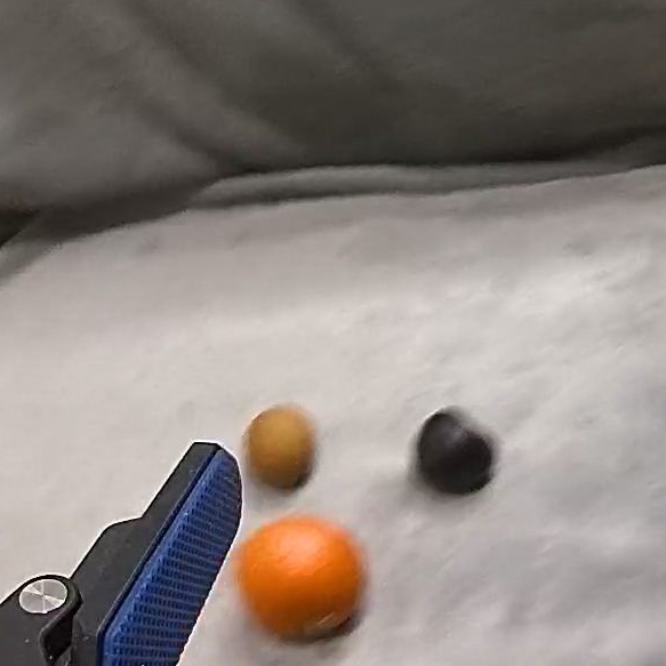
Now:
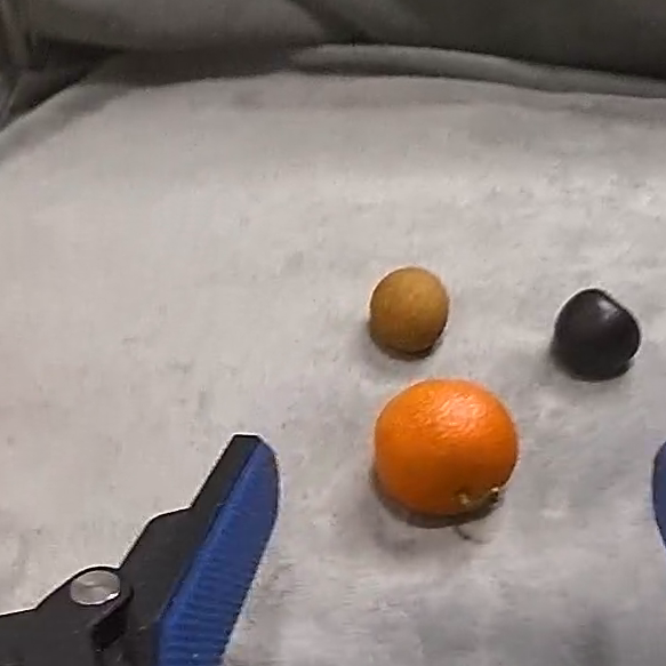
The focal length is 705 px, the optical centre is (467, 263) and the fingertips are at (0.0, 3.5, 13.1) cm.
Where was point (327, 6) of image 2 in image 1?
[213, 145]
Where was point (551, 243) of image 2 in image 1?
[422, 361]
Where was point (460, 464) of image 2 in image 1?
[298, 596]
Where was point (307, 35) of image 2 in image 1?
[203, 174]
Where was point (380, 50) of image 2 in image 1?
[273, 178]
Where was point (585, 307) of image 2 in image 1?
[433, 432]
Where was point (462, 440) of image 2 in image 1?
[299, 575]
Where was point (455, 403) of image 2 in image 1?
[293, 542]
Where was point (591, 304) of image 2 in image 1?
[437, 429]
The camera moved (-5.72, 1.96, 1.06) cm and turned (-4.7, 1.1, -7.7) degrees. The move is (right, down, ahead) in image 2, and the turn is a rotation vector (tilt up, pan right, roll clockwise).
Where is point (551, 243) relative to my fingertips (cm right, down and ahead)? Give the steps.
Match in image 1: (422, 361)
Lens distortion: small
Without the rotation = (422, 361) rotated by (4.7, -1.1, 7.7) degrees = (400, 295)
Disparity in x = 400 − 551 = -151 px
Pixels from centre = 400 − 467 = -67 px
Depth = (focal length × move right − pixels from centre × move ahead) / disparity = (705 × (-5.72) − (-67) × 1.06) / (-151) = (-4032.6 − (-71.02)) / (-151) = -3961.58 / (-151) = 26.2 cm
Right of the camera = (x − centre x) × depth / focal length = (551 − 467) × 26.2 / 705 = 3.1 cm
Down from the camera = (y − centre y) × depth / focal length = (243 − 263) × 26.2 / 705 = -0.7 cm
From the fingertips = (right, down, depth) − fingertips = (3.1, -0.7, 26.2) − (0.0, 3.5, 13.1) = (3.1, -4.2, 13.1) cm
If I closed now, would that point be between the fingertips? no
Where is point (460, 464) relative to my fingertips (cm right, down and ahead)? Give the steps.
Match in image 1: (298, 596)
Lens distortion: too large to triangulate
Depth ≈ 16.6 cm
Right of the camera ≈ -0.2 cm
Down from the camera ≈ 4.9 cm
From the fingertips = (right, down, depth) − fingertips = (-0.2, 4.9, 16.6) − (0.0, 3.5, 13.1) = (-0.2, 1.4, 3.5) cm
If I closed now, would that point be between the fingertips? no
